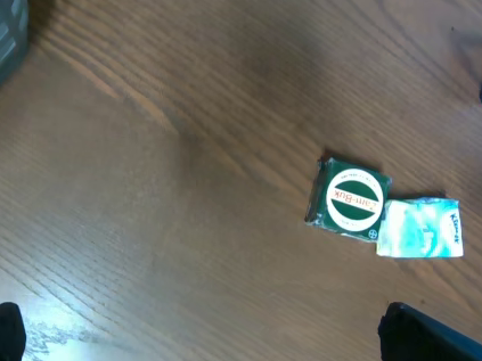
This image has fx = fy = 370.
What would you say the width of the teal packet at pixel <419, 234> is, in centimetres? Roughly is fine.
About 5 cm.
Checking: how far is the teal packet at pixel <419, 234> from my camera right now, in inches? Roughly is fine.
It's 13 in away.
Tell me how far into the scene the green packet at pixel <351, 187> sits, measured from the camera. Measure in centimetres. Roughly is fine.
I'd estimate 33 cm.
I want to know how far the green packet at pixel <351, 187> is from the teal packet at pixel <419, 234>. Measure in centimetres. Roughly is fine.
Somewhere around 8 cm.
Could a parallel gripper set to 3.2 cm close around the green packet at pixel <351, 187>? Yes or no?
No
